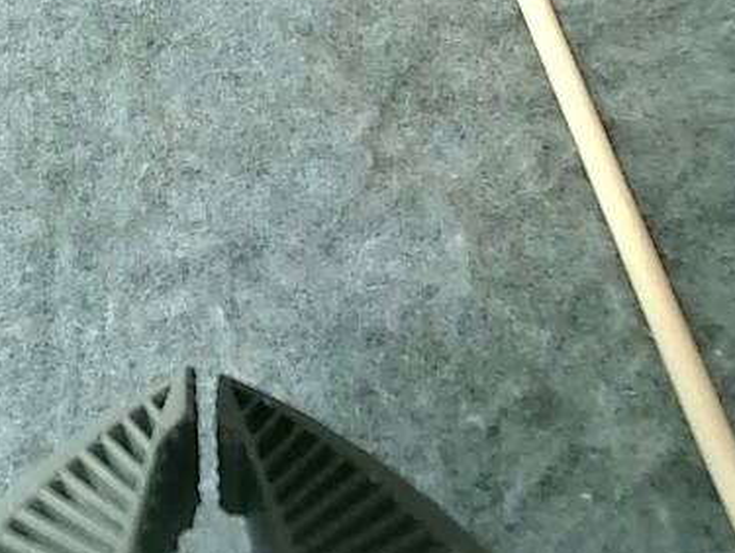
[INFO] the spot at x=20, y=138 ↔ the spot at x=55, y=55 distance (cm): 2.1
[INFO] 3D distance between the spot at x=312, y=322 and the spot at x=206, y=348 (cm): 2.1
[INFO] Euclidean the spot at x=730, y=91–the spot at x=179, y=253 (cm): 11.0
